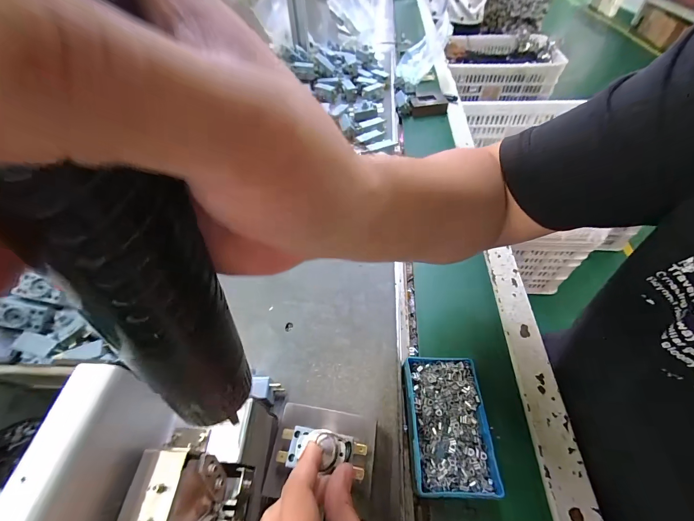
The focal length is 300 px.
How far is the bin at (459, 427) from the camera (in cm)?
28.4
